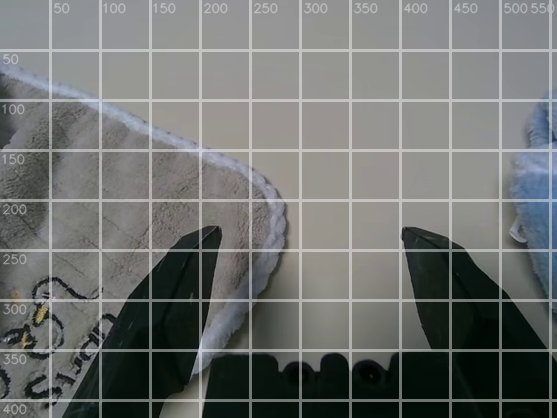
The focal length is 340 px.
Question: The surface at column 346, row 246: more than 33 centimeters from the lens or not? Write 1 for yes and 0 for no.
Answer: 0

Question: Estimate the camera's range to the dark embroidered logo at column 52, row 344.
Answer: 15.0 centimeters

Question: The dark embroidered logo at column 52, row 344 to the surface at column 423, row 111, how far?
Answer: 21.6 centimeters

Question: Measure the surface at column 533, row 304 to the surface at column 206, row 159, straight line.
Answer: 16.4 centimeters

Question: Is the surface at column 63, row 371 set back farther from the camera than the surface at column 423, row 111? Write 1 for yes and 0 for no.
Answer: 0

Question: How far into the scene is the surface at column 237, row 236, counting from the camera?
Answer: 16.4 centimeters

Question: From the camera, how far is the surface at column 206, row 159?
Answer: 18.8 centimeters

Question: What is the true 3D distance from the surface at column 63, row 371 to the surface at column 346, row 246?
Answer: 13.4 centimeters

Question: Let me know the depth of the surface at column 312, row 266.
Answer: 15.3 centimeters

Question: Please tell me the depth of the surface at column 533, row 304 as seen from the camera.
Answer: 13.4 centimeters

